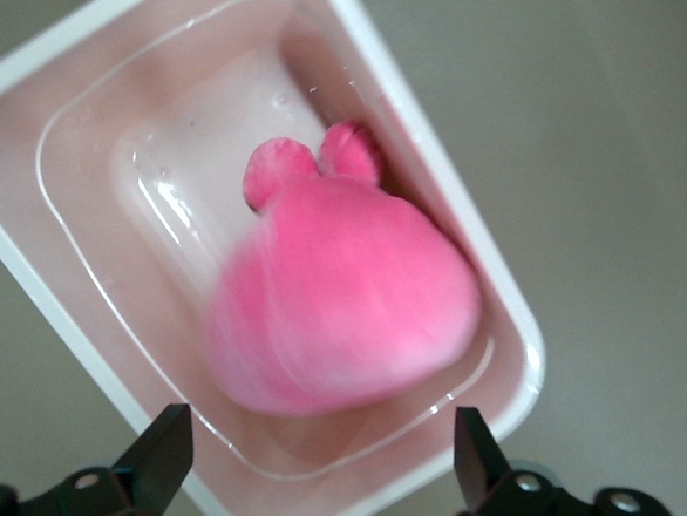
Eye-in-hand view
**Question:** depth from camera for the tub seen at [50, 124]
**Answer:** About 309 millimetres

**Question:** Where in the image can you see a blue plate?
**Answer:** The camera can't see the blue plate from here.

